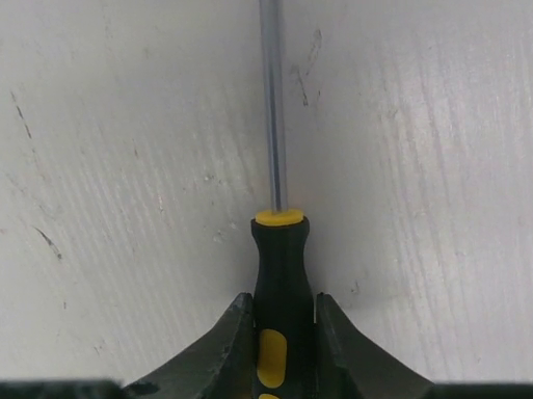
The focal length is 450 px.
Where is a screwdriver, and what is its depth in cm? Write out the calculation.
Pixel: (286, 384)
Edge pixels: (252, 225), (308, 223)
Span in the image = √((308 - 252)² + (225 - 223)²) = 56 px
Real span ≈ 1.8 cm
Depth = focal length · real span / span in the image = 450 · 1.8 / 56 = 14.5 cm
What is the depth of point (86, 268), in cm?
16.0
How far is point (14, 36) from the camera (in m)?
0.131
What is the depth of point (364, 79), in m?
0.128
